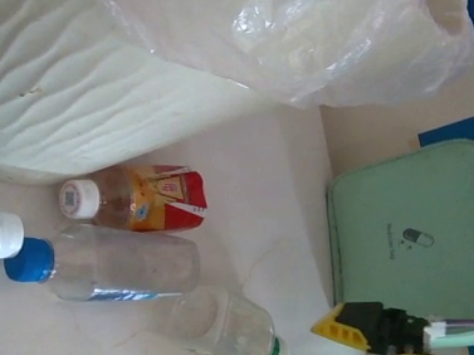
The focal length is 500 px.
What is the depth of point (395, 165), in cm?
70.3
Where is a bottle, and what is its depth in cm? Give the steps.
Position in the image: (92, 262)
Endpoints: (102, 228), (102, 300)
Apparent span = 300 − 228 = 72 px
Physical span ≈ 5.2 cm
Depth = focal length × physical span ÷ apparent span = 500 × 5.2 ÷ 72 = 36.1 cm
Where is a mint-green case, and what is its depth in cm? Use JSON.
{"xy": [424, 236], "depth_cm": 64.5}
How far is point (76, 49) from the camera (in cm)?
22.7
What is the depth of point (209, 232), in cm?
53.7
